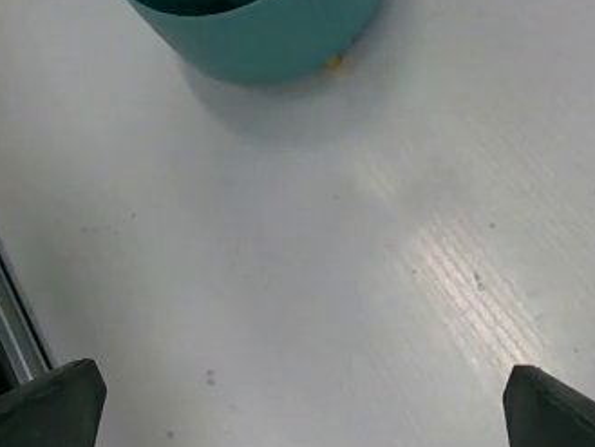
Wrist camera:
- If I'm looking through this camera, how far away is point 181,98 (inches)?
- 18.5 inches
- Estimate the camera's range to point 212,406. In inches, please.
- 15.8 inches
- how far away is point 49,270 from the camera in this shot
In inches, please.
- 18.3 inches
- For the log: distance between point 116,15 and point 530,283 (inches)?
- 13.1 inches
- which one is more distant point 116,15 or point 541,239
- point 116,15
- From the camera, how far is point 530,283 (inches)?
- 14.4 inches
